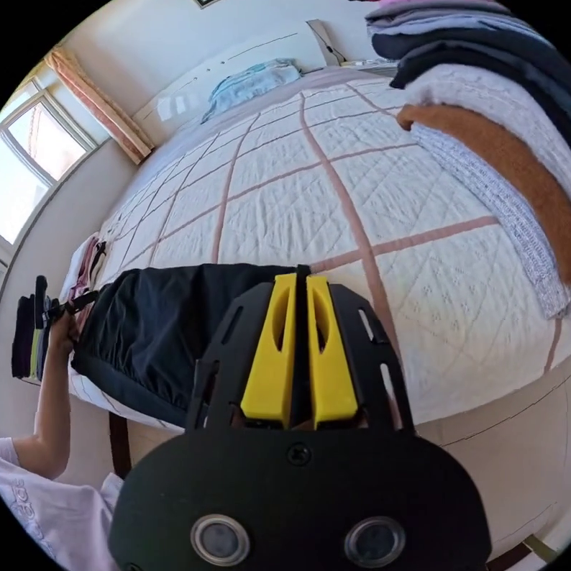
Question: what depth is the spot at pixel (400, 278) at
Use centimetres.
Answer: approximately 16cm

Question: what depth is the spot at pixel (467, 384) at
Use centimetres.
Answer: approximately 11cm

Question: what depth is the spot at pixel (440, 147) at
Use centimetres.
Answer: approximately 18cm

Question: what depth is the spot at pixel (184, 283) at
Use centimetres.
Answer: approximately 22cm

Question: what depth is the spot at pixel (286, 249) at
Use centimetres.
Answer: approximately 22cm

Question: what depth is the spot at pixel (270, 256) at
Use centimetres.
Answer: approximately 22cm

